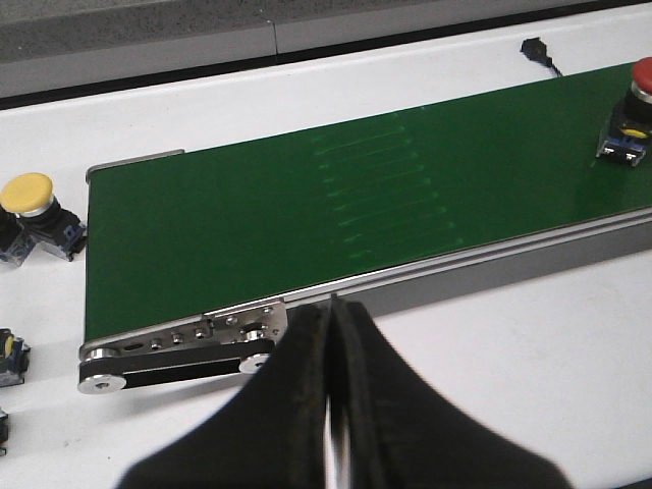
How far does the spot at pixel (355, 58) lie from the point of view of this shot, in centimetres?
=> 58.4 centimetres.
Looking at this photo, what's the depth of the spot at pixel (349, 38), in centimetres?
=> 58.1 centimetres.
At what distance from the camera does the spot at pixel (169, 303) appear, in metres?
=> 0.331 metres.
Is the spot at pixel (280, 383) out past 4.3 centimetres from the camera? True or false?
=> True.
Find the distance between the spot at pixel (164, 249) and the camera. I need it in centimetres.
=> 35.6 centimetres.
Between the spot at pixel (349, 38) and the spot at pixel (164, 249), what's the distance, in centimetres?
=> 35.4 centimetres.
